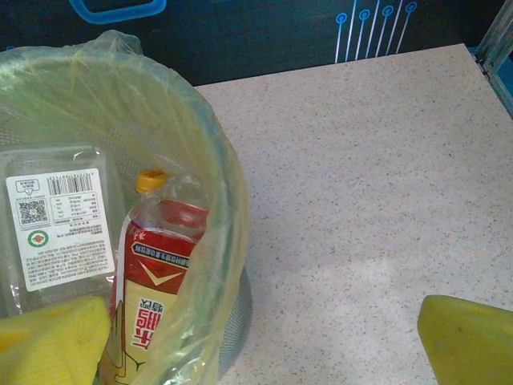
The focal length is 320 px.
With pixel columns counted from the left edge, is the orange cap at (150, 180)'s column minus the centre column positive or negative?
Negative

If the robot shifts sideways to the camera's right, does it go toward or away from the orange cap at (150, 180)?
Away from

